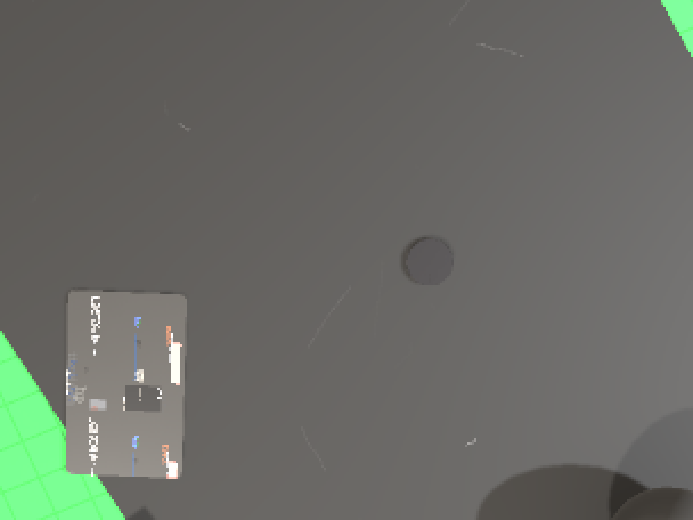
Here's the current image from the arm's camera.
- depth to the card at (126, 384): 15.9 inches
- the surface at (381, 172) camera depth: 16.1 inches
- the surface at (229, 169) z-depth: 15.9 inches
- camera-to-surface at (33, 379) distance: 15.8 inches
